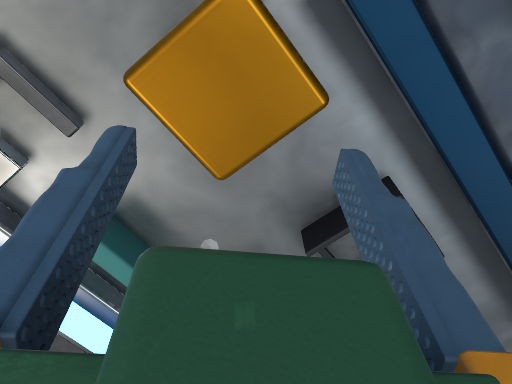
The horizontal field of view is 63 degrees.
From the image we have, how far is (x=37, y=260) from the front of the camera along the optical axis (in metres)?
0.09

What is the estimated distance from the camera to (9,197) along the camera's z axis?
1.135ft

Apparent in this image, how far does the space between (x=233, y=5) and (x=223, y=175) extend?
3.99 inches

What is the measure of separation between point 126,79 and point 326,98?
4.58 inches

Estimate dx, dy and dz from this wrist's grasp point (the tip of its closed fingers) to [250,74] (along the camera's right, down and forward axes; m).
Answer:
(0.004, -0.052, 0.067)

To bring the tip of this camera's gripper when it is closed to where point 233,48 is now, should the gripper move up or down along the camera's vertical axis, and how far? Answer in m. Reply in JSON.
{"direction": "up", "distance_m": 0.065}

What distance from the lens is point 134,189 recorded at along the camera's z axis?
0.35 meters

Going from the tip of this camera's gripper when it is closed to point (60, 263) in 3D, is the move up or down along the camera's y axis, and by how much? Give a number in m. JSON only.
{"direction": "down", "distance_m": 0.030}

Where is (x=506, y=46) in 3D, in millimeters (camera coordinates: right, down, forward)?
(152, -88, 251)

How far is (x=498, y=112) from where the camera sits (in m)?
0.27

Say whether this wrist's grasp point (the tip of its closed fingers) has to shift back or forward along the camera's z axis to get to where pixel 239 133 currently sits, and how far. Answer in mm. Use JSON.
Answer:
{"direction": "forward", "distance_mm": 85}

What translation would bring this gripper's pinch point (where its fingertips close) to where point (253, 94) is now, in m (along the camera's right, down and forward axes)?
(0.006, -0.042, 0.073)

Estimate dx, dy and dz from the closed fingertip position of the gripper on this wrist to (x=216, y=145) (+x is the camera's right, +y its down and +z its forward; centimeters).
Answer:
(-1.7, -1.5, 8.9)

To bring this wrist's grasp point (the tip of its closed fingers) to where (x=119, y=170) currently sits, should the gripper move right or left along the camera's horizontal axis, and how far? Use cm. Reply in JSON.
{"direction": "left", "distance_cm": 3.8}

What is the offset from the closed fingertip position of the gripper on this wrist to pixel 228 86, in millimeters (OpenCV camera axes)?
(-9, -46, 71)

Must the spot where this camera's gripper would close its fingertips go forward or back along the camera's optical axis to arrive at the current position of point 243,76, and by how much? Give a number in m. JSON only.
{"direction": "forward", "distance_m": 0.068}

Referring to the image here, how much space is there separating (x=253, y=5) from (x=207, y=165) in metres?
0.10

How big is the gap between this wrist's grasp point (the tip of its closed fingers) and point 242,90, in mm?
85

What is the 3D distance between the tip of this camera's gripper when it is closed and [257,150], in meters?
0.09

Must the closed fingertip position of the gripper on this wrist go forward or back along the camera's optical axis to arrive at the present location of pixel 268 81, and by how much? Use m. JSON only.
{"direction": "forward", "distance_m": 0.070}
